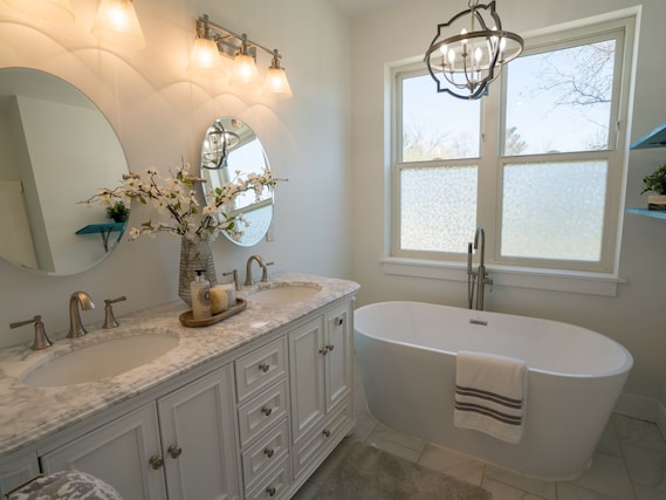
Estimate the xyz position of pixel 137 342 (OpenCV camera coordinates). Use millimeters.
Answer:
(-742, 351, 1311)

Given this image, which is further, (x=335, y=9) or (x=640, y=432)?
(x=335, y=9)

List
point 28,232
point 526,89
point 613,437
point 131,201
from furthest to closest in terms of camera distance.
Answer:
point 526,89 > point 613,437 > point 131,201 > point 28,232

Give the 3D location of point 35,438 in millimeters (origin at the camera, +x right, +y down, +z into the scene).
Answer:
(-637, 404, 743)

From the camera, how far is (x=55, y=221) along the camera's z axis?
1.25 meters

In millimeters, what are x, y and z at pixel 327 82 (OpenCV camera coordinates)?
(-43, -1276, 2612)

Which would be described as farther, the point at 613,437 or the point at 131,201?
the point at 613,437

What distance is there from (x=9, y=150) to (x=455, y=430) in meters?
2.33

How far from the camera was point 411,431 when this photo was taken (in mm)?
2065

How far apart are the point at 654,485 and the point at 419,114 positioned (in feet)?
8.99

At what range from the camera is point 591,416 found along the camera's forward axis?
5.26 ft

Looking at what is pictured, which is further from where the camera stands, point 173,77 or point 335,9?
point 335,9

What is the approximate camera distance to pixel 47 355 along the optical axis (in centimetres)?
110

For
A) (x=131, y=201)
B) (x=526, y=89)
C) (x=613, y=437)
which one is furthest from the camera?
(x=526, y=89)

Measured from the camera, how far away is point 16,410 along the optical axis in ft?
2.68

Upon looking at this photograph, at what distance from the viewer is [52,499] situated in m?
0.60

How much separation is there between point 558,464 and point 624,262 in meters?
1.30

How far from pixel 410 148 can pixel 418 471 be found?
7.74 feet

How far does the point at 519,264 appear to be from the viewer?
258cm

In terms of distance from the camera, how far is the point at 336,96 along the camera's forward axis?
108 inches

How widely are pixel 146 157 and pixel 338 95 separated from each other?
174 cm

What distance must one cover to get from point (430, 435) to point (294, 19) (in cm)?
274

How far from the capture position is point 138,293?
4.92 feet
